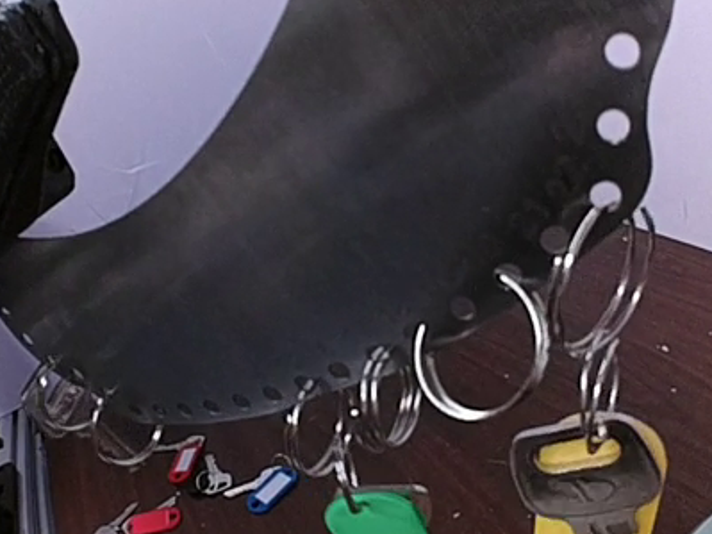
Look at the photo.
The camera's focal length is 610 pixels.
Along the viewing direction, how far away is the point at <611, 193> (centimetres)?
7.4
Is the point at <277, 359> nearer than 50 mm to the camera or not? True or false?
false
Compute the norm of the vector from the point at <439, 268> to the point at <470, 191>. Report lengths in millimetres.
14
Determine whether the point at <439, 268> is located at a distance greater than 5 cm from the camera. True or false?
true
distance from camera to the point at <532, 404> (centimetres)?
46.2
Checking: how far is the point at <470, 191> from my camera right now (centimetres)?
8.1
